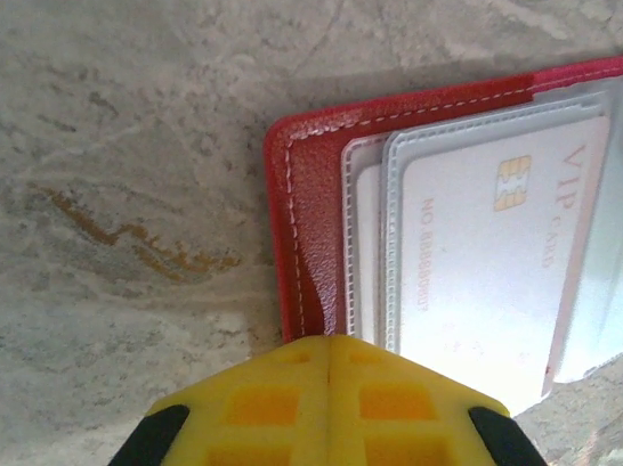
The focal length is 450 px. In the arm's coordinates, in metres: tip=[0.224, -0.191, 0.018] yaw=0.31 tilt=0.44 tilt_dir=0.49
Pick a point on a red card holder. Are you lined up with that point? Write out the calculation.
Red card holder: pixel (305, 144)
Where the gripper would land: (313, 339)
Error right in the picture ≈ -0.002 m
Error up in the picture ≈ 0.045 m
Picture right, in the arm's axes = (cos(yaw), sin(yaw)) = (cos(0.31), sin(0.31)) = (0.952, 0.305)
Picture up, in the arm's axes = (-sin(yaw), cos(yaw)) = (-0.305, 0.952)
Move = error right × picture right + error up × picture up = -0.002 × (0.952, 0.305) + 0.045 × (-0.305, 0.952) = (-0.016, 0.042) m
New position = tip + move = (0.224, -0.191) + (-0.016, 0.042) = (0.208, -0.149) m
Length of the move = √((-0.016)² + 0.042²) = 0.045 m
Lined up (within 0.02 m)? 0.045 ≥ 0.02, so no
